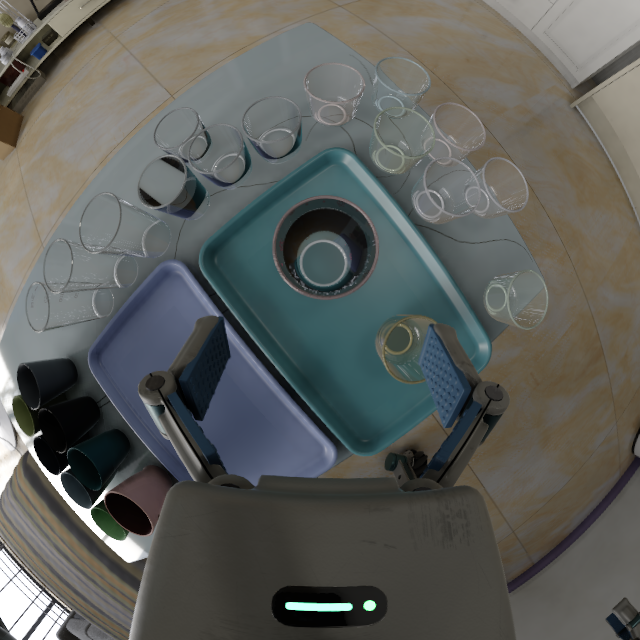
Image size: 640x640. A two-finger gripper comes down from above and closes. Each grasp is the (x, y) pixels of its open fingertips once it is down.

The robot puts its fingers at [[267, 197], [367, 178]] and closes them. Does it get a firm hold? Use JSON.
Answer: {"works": false, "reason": "misses"}

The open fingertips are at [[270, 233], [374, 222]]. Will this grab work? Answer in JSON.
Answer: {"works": true}

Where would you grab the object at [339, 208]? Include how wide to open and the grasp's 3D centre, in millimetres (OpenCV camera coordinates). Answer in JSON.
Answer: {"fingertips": [[272, 272], [378, 273]], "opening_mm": 90, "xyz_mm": [5, -40, 236]}

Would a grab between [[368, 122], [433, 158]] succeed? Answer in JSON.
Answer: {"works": true}

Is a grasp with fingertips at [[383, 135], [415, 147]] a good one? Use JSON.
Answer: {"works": false, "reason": "too_narrow"}

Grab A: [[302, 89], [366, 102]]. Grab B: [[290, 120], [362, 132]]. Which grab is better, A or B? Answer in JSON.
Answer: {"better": "A", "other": "slips"}

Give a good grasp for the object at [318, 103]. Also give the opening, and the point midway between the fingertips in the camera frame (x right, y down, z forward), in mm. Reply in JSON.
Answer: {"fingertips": [[296, 95], [370, 100]], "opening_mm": 90, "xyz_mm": [17, -272, 275]}

